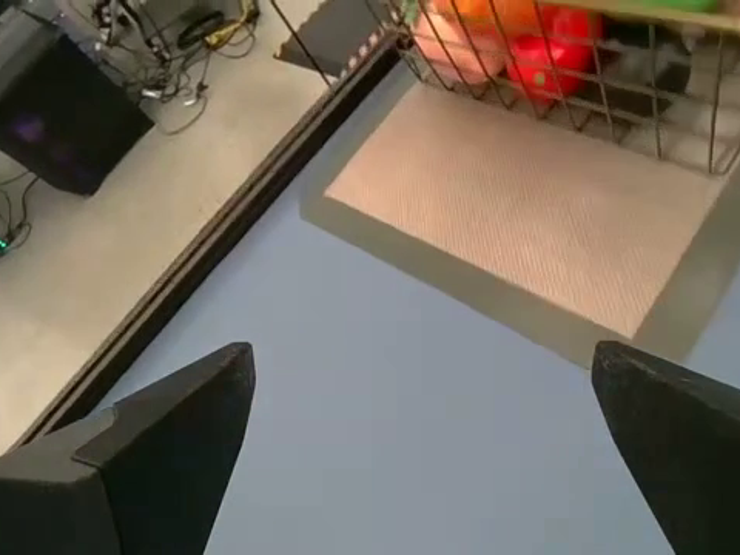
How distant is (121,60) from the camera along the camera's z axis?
2484 mm

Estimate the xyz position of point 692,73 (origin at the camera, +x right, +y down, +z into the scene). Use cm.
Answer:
(21.1, -13.3, 32.1)

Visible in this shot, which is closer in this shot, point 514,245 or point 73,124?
point 514,245

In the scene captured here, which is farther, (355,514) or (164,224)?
(164,224)

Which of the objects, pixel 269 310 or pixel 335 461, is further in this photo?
pixel 269 310

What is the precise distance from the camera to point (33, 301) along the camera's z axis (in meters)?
2.05

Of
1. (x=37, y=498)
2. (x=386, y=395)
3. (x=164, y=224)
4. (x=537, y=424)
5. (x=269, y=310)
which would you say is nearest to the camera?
(x=37, y=498)

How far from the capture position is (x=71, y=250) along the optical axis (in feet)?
6.96

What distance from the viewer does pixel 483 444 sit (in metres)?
0.27

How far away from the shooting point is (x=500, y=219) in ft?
1.08

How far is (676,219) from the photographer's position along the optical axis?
28.2 centimetres

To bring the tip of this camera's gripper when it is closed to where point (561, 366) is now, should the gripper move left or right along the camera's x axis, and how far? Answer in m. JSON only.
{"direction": "right", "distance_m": 0.093}

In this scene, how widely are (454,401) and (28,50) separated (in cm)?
236.6

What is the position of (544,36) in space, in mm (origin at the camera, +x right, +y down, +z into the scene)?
(105, -145, 298)

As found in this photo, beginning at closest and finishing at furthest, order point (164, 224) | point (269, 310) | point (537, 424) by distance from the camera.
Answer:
1. point (537, 424)
2. point (269, 310)
3. point (164, 224)

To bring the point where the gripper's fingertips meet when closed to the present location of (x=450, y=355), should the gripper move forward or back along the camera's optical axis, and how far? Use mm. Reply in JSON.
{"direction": "forward", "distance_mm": 188}

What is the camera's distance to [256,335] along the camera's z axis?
363mm

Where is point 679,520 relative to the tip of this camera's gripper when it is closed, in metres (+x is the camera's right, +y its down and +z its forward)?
(0.039, 0.020, -0.029)

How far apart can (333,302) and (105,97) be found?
231.0 centimetres

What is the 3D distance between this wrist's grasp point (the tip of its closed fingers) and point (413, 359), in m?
0.20

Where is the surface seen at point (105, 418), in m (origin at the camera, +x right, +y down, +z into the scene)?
(-0.038, 0.021, 0.072)

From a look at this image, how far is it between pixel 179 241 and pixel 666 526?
195.0 centimetres

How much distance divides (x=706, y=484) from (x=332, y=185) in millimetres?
357

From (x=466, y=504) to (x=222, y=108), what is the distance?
2.24m

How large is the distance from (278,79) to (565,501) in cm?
218.7

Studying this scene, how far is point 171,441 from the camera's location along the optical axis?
75mm

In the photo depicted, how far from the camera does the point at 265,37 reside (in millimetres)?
2360
